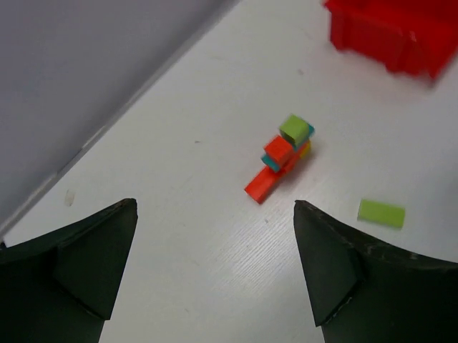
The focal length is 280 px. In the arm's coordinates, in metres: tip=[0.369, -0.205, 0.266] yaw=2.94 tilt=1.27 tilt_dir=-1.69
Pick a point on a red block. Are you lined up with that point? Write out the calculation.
Red block: pixel (279, 149)
Going straight down, the gripper lands at: (274, 253)
Gap right in the image ≈ 0.024 m
Gap up in the image ≈ 0.110 m
Image right, in the arm's axes = (cos(yaw), sin(yaw)) = (cos(2.94), sin(2.94)) = (-0.980, 0.200)
Image up, in the arm's axes = (-sin(yaw), cos(yaw)) = (-0.200, -0.980)
Move = gap right × image right + gap up × image up = 0.024 × (-0.980, 0.200) + 0.110 × (-0.200, -0.980) = (-0.046, -0.103) m
New position = tip + move = (0.369, -0.205) + (-0.046, -0.103) = (0.323, -0.308) m
Distance to move = √((-0.046)² + (-0.103)²) = 0.113 m
Lined up (within 0.02 m)? 0.113 ≥ 0.02, so no
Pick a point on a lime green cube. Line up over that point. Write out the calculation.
Lime green cube: pixel (295, 128)
Going straight down, the gripper lands at: (274, 253)
Gap right in the image ≈ 0.046 m
Gap up in the image ≈ 0.136 m
Image right, in the arm's axes = (cos(yaw), sin(yaw)) = (cos(2.94), sin(2.94)) = (-0.980, 0.200)
Image up, in the arm's axes = (-sin(yaw), cos(yaw)) = (-0.200, -0.980)
Move = gap right × image right + gap up × image up = 0.046 × (-0.980, 0.200) + 0.136 × (-0.200, -0.980) = (-0.072, -0.124) m
New position = tip + move = (0.369, -0.205) + (-0.072, -0.124) = (0.297, -0.329) m
Distance to move = √((-0.072)² + (-0.124)²) = 0.143 m
Lined up already (within 0.02 m)? 0.143 ≥ 0.02, so no
